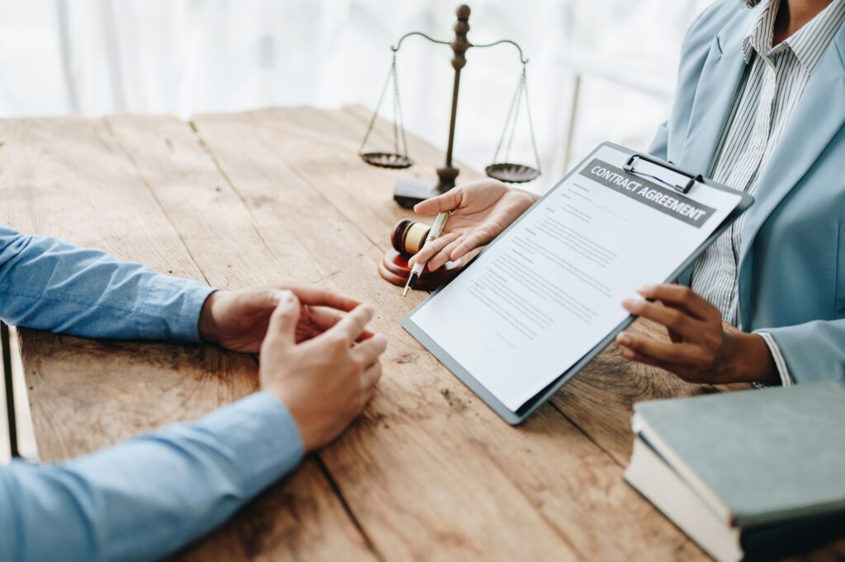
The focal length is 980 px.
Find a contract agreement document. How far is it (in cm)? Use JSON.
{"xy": [567, 273], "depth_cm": 103.8}
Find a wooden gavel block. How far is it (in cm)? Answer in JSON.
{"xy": [403, 251], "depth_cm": 122.8}
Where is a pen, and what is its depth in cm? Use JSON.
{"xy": [427, 241], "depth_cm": 120.1}
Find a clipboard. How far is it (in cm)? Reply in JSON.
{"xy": [612, 334], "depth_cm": 97.0}
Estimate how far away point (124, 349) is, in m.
1.04
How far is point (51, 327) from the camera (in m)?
1.05
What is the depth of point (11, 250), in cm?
107.2
